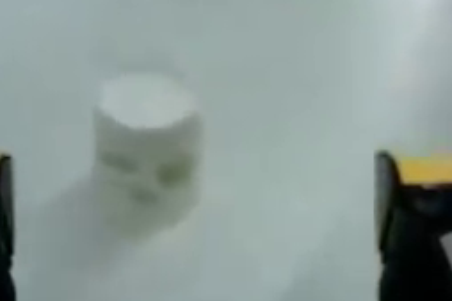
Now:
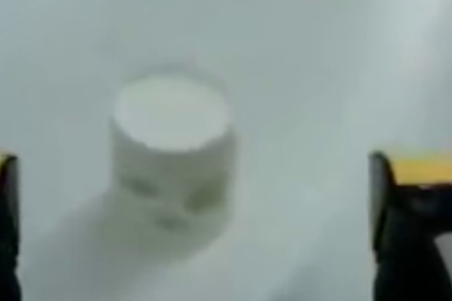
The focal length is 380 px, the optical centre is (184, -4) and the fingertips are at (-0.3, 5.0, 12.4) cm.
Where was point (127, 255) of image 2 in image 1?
[114, 244]
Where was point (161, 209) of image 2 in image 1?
[147, 204]
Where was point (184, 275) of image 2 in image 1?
[166, 263]
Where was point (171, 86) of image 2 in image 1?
[154, 87]
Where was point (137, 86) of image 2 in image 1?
[122, 85]
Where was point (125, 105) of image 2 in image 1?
[109, 103]
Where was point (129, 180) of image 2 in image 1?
[115, 176]
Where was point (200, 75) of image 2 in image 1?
[183, 81]
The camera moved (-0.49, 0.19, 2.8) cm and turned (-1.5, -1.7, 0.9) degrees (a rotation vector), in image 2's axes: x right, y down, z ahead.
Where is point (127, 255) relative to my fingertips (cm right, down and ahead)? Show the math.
Same point in image 1: (114, 244)
Lens distortion: too large to triangulate
Depth by eye ≈ 16.2 cm
Right of the camera ≈ -3.0 cm
Down from the camera ≈ 13.4 cm
From the fingertips = (right, down, depth) − fingertips = (-3.0, 13.4, 16.2) − (-0.3, 5.0, 12.4) = (-2.7, 8.4, 3.8) cm
Would closing now pinch that exact spot? no
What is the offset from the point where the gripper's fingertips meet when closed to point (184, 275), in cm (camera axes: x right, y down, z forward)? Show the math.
Same point in image 1: (166, 263)
Lens distortion: too large to triangulate
Depth by eye ≈ 15.4 cm
Right of the camera ≈ 0.0 cm
Down from the camera ≈ 14.1 cm
From the fingertips = (right, down, depth) − fingertips = (0.0, 14.1, 15.4) − (-0.3, 5.0, 12.4) = (0.3, 9.1, 3.0) cm
Would closing now pinch that exact spot? no
